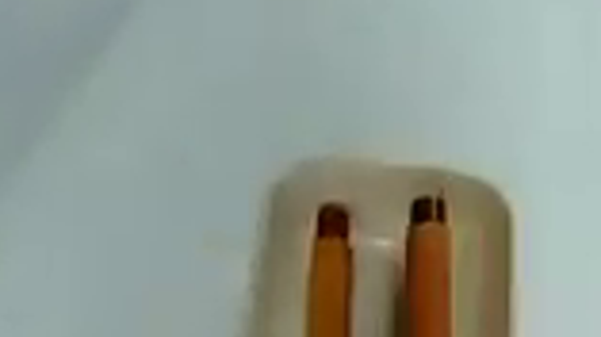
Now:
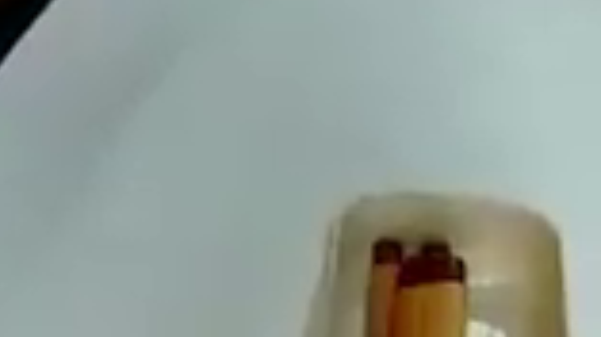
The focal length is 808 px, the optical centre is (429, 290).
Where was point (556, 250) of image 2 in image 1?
[507, 220]
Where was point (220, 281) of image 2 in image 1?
[160, 248]
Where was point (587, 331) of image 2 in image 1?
[544, 303]
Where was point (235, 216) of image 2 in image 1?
[179, 178]
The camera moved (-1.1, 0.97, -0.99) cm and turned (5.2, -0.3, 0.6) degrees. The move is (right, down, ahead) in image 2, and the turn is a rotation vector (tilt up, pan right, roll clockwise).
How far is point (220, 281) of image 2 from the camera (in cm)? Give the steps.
Match in image 1: (160, 248)
Lens distortion: too large to triangulate
Depth ≈ 19.1 cm
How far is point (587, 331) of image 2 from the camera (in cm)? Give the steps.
Match in image 1: (544, 303)
Lens distortion: small
With the camera's turn undone = (544, 303) rotated by (-5.2, 0.3, -0.6) degrees = (549, 375)
Disparity in y = 375 - 331 = 44 px
Pixels from centre = 375 - 290 = 85 px
Depth = (focal length * move down - pixels from centre * move ahead) / disparity = (808 * 0.97 - 85 * (-0.99)) / 44 = (783.76 - (-84.15)) / 44 = 867.91 / 44 = 19.7 cm
